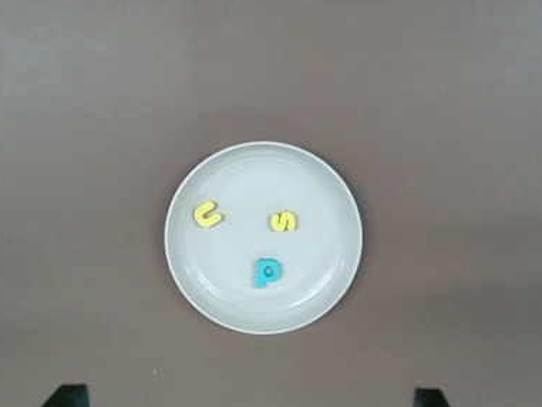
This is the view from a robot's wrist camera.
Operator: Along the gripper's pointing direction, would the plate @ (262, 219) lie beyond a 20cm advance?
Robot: Yes.
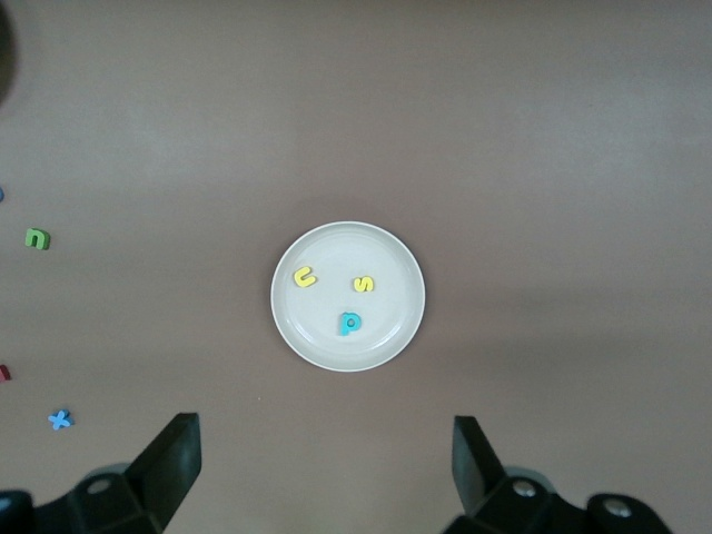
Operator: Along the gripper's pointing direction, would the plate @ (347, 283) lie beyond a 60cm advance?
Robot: No.
